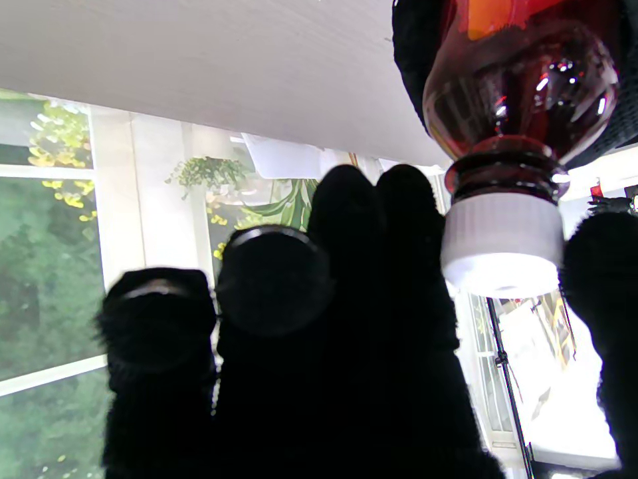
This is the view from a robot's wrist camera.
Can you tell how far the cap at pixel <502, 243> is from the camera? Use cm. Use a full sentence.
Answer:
In this image, the depth of the cap at pixel <502, 243> is roughly 7.5 cm.
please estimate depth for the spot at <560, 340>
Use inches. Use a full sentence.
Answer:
The spot at <560, 340> has a depth from the camera of 97.2 in.
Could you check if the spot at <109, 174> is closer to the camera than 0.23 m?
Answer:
No.
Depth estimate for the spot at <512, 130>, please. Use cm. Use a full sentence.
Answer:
The spot at <512, 130> lies at roughly 8.9 cm from the camera.
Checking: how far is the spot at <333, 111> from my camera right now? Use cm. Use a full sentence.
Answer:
Along the camera's viewing axis, the spot at <333, 111> is 54.7 cm out.
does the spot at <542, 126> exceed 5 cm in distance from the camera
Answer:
Yes.
